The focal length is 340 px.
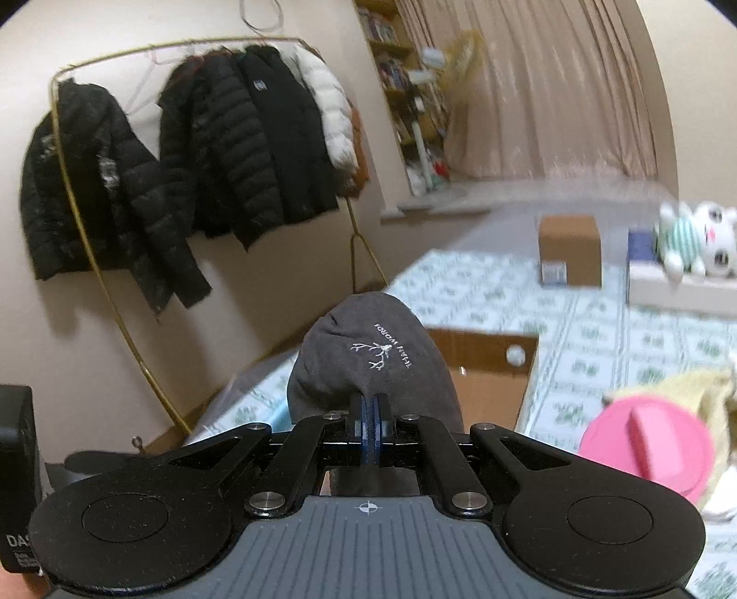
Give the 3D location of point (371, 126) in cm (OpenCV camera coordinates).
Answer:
(2.9, -102.8, 164.5)

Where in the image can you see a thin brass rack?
[74, 207]

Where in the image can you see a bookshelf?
(388, 65)

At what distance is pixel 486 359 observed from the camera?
0.417m

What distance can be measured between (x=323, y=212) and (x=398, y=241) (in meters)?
0.858

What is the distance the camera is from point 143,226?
767mm

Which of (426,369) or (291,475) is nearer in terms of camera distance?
(291,475)

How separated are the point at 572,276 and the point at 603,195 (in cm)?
99.8

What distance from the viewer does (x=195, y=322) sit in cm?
129.8

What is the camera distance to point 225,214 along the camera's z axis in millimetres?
1021

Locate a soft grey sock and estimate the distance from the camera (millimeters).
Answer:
(368, 360), 157 millimeters

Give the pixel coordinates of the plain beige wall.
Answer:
(137,27)

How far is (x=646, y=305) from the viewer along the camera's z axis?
42.8 cm

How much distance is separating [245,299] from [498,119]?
1.832 metres

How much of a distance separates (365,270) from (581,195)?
1.213m

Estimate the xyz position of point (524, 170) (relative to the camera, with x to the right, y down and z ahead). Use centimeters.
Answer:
(99.2, -93.0, 186.7)

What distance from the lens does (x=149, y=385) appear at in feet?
3.842

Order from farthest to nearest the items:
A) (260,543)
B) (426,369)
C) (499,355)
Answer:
1. (499,355)
2. (426,369)
3. (260,543)

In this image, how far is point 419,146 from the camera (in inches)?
63.73

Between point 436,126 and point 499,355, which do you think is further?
point 436,126

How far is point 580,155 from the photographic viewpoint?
1.587 metres
